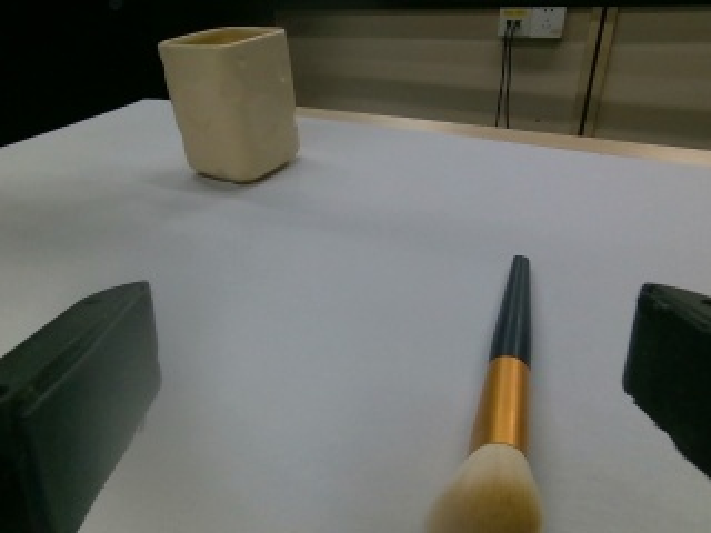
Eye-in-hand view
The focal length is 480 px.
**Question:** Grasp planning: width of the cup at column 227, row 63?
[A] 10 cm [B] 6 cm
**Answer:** [A]

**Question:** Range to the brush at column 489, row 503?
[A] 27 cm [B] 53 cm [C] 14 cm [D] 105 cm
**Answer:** [C]

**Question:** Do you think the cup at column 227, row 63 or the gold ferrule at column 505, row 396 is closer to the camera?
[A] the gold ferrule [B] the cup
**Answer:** [A]

